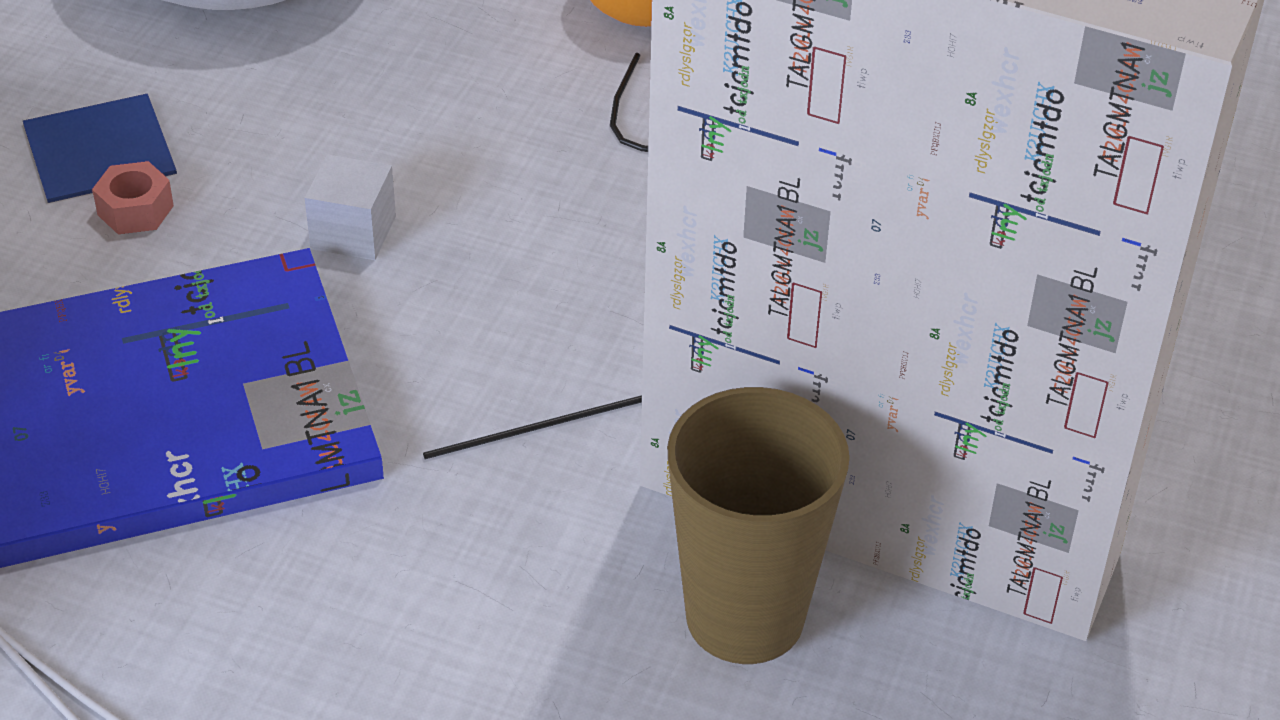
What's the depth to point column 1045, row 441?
34.4 in.
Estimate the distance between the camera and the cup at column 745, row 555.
34.2 in.
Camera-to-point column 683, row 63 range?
32.5 in.
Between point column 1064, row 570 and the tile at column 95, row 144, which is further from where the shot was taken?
The tile at column 95, row 144.
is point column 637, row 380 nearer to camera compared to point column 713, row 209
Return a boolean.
False
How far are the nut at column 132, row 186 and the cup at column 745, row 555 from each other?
16.3 in.
